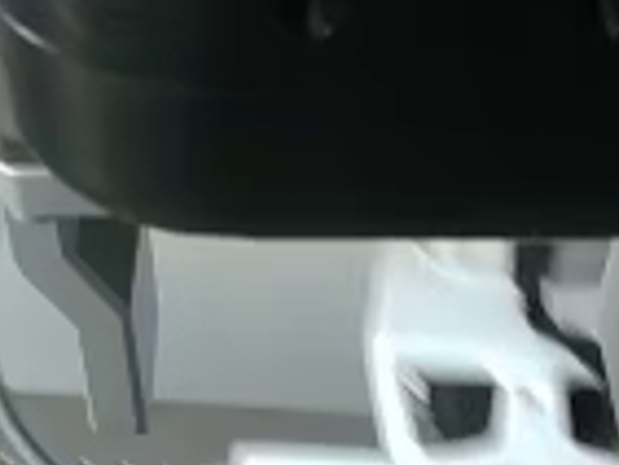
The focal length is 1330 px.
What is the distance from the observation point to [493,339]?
0.297 meters

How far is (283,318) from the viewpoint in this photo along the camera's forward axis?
3.905 feet

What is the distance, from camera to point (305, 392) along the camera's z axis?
4.026 ft

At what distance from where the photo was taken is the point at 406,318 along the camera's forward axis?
30.2 cm

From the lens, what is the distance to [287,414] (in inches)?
28.33

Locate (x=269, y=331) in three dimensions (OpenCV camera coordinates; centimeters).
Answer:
(-3.6, 8.9, 119.4)

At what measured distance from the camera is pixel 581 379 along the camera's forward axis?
29.5 cm

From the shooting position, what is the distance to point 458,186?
0.299 ft

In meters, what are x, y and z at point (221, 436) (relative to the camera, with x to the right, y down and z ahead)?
(-0.046, 0.107, 0.689)

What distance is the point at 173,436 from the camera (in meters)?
0.684

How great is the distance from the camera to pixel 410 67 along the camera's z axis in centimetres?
8.4
